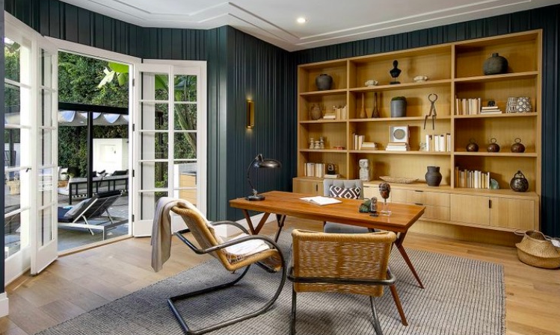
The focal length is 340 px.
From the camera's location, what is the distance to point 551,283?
300 cm

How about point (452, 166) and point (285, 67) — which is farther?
point (285, 67)

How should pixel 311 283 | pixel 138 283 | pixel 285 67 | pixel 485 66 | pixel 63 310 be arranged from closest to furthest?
pixel 311 283 → pixel 63 310 → pixel 138 283 → pixel 485 66 → pixel 285 67

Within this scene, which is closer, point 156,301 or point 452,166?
point 156,301

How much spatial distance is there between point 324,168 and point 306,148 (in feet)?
1.68

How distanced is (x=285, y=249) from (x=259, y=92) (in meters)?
2.49

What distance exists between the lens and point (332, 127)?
5.75m

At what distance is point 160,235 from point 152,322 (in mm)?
596

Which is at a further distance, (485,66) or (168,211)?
(485,66)

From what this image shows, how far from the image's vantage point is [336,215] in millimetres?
2696

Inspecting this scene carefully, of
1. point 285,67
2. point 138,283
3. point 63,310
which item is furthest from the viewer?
point 285,67

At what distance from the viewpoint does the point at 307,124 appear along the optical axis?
19.5ft

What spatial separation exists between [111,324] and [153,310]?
29 cm

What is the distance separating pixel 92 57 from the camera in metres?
4.04

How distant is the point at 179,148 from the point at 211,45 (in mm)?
1485

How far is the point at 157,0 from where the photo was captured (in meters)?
3.75

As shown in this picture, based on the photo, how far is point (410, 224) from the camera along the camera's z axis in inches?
98.5

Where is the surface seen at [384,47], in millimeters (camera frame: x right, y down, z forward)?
(1552, -1784, 5014)

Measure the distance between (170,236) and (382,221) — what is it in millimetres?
1535

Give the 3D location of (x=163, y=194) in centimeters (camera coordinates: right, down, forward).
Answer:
(-157, 36, 454)

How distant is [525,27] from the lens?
404 centimetres

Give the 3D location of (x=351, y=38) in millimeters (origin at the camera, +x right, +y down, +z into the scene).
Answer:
(1076, -1959, 5125)

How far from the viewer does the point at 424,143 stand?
191 inches
